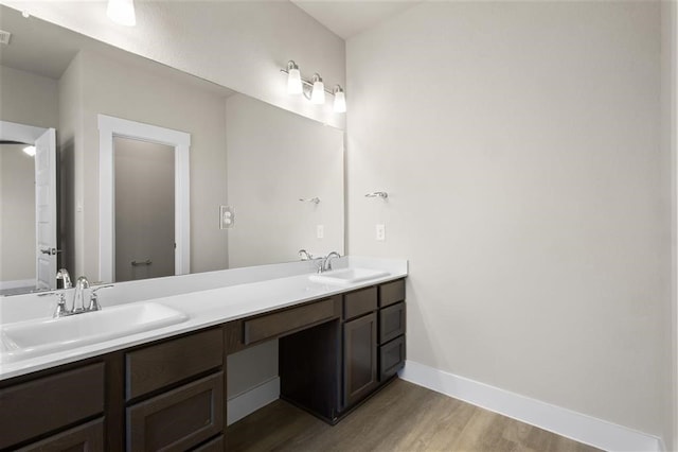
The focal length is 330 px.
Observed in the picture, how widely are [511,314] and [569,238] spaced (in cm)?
57

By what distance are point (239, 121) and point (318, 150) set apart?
0.75 m

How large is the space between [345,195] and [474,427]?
1839 millimetres

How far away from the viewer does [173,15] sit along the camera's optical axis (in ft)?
5.47

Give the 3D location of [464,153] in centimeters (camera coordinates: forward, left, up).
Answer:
(220, -85, 49)

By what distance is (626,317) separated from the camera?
5.49 feet

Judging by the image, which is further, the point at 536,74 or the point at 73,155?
the point at 536,74

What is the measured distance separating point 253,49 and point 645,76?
7.02 ft

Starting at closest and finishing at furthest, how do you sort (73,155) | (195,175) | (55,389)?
1. (55,389)
2. (73,155)
3. (195,175)

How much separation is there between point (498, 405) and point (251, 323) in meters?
1.69

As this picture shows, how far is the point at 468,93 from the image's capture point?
7.14 ft

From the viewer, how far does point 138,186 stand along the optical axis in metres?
1.58

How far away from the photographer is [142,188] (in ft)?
5.25

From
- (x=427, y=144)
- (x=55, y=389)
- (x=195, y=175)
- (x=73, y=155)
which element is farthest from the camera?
(x=427, y=144)

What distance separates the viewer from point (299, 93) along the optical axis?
91.6 inches

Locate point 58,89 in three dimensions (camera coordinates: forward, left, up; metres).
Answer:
(1.34, 1.15, 0.56)

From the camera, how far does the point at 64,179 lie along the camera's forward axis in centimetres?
138

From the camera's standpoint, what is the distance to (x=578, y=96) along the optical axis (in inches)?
70.2

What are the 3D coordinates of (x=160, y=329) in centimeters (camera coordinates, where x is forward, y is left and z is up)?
(116, 64, -37)

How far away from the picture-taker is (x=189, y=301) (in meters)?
1.63

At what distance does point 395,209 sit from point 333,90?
1.11 metres

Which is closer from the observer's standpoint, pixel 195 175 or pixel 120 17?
pixel 120 17

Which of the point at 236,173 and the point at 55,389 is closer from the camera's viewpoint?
the point at 55,389
